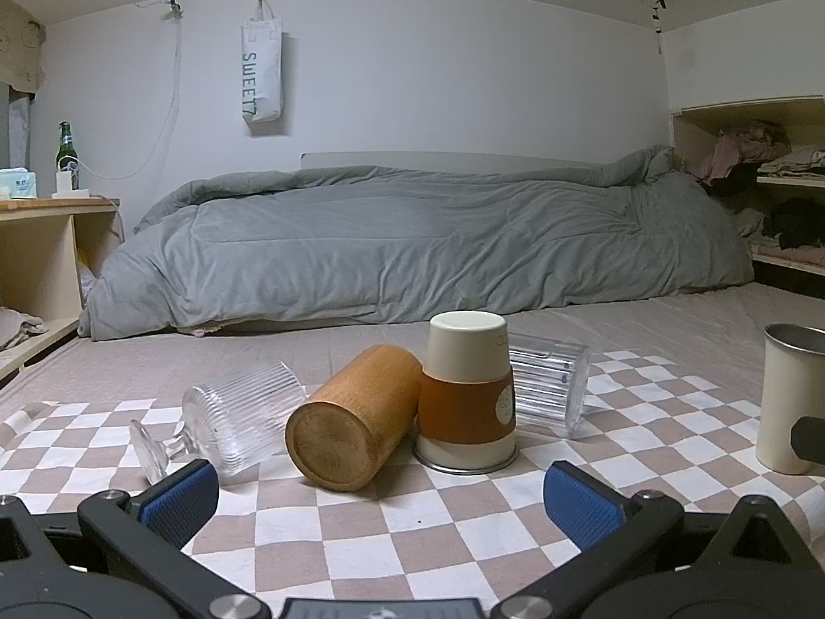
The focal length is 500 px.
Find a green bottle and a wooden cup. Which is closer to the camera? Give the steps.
Green bottle: at (68, 157), depth ≈ 112.8 cm
Wooden cup: at (350, 426), depth ≈ 30.1 cm
Comparison: 30.1 < 112.8
Closer to the camera: wooden cup
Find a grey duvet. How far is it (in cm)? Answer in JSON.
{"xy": [324, 244], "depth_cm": 105.5}
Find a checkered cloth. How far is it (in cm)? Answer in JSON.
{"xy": [424, 533], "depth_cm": 27.4}
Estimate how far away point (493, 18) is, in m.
1.287
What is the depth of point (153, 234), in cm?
100.9
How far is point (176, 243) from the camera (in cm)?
99.3
